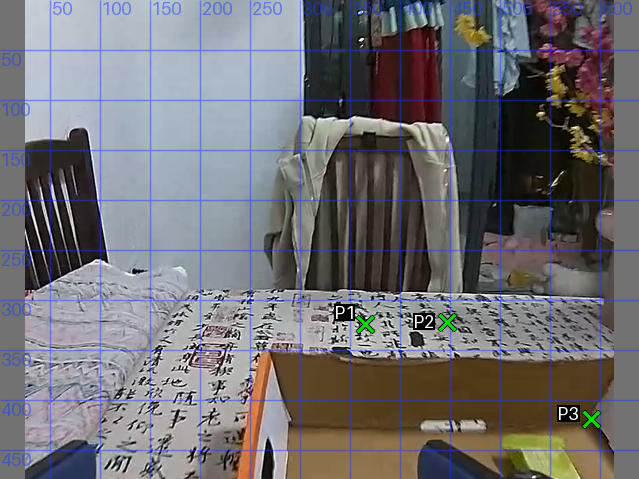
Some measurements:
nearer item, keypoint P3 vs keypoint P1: Keypoint P3
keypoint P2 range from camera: 626 mm
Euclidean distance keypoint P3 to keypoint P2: 248 mm
